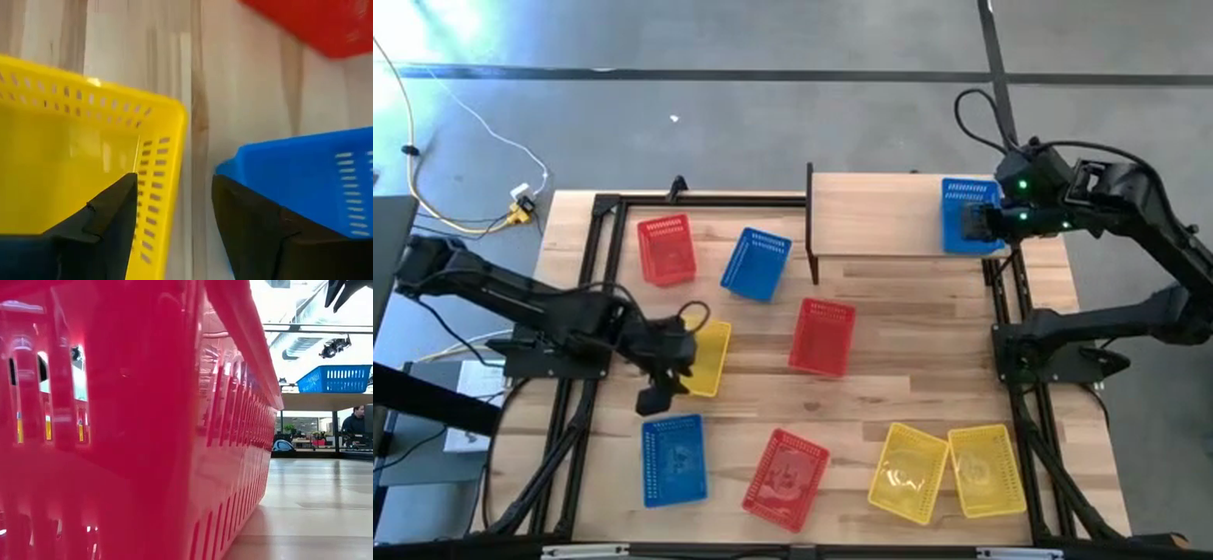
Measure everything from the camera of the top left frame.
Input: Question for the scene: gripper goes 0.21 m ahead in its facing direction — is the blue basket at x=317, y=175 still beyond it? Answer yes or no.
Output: No
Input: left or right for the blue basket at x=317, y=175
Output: Right
